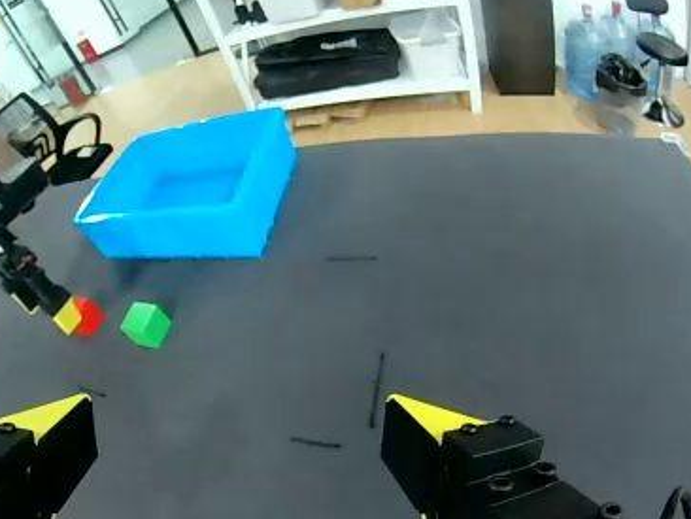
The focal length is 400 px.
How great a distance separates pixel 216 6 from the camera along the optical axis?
2706mm

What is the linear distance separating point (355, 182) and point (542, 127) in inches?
58.92

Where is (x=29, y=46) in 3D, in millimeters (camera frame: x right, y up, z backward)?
(-3248, 2420, -2857)

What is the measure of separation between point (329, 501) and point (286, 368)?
0.360ft

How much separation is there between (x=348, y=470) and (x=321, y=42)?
1.967 m

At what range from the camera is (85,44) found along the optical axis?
305.5cm

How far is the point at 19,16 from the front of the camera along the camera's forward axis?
260.0 centimetres

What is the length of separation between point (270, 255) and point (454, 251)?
0.172m

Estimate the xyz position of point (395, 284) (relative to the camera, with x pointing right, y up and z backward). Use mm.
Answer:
(42, -20, -330)

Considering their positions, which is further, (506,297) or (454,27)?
(454,27)

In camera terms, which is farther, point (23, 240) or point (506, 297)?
point (23, 240)

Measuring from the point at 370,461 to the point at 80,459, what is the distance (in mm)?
197

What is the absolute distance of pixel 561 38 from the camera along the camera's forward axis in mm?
1554

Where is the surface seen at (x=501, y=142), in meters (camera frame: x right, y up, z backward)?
(0.183, 0.130, -0.420)

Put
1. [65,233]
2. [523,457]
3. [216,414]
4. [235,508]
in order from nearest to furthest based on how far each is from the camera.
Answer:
[523,457]
[235,508]
[216,414]
[65,233]

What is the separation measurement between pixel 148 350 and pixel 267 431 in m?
0.151

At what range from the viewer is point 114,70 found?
130.01 inches

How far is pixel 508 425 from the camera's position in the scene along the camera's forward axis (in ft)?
0.279

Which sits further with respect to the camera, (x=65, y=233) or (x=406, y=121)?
(x=406, y=121)

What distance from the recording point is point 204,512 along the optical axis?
0.748ft

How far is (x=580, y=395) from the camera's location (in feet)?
0.766

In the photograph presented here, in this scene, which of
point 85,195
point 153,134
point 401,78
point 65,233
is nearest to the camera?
point 153,134

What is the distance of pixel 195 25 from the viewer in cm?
301.9
